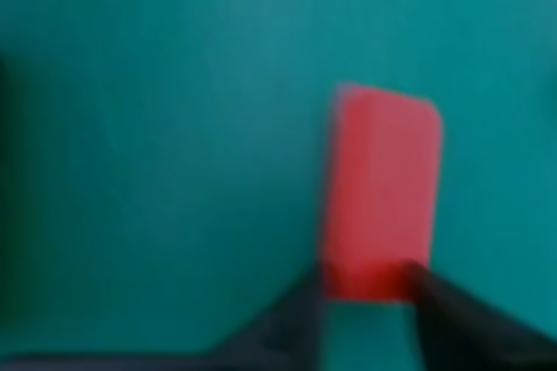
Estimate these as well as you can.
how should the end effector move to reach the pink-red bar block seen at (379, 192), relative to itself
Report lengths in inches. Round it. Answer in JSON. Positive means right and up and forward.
{"right_in": 0, "up_in": 1, "forward_in": 0}

